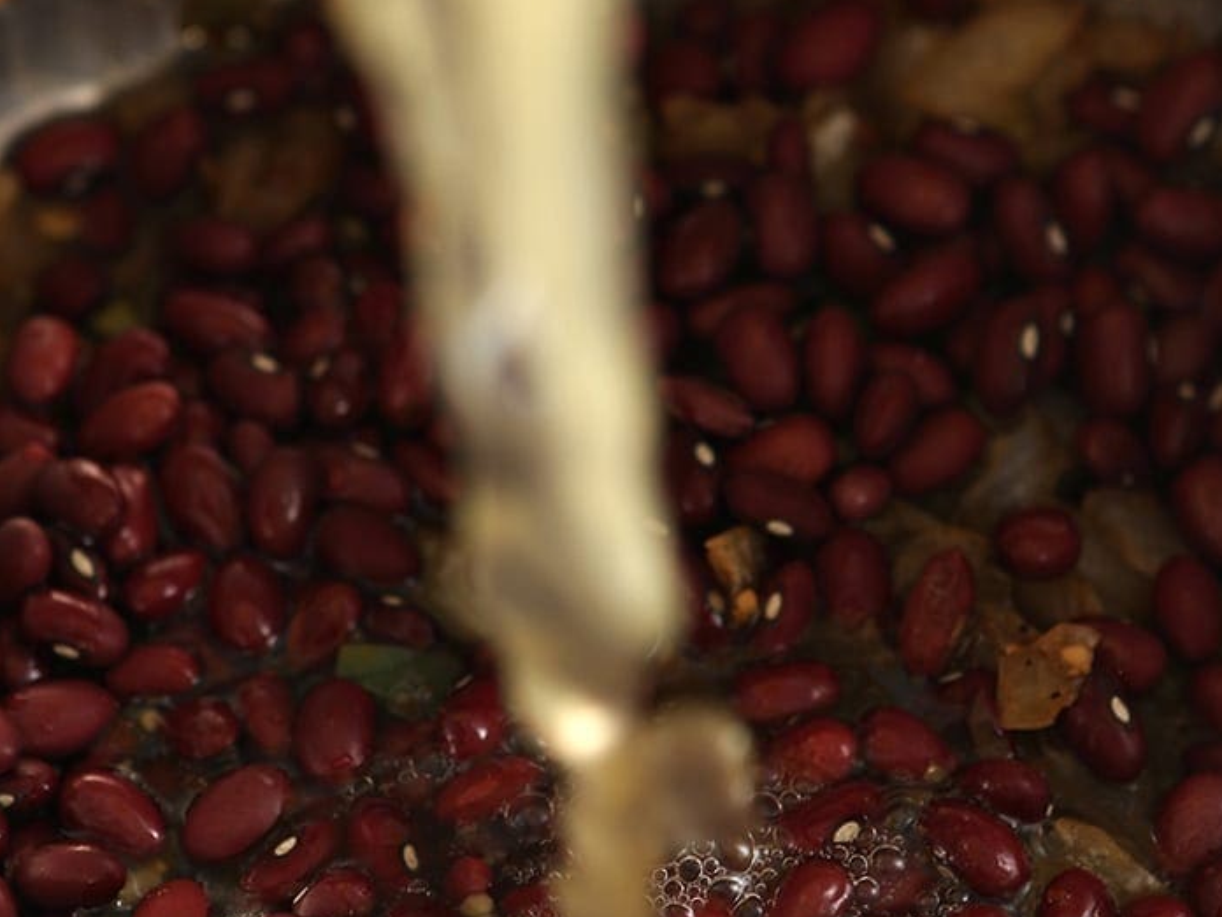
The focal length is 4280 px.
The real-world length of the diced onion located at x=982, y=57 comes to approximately 0.7 in.
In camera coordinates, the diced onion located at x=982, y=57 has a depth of 16.1 in.
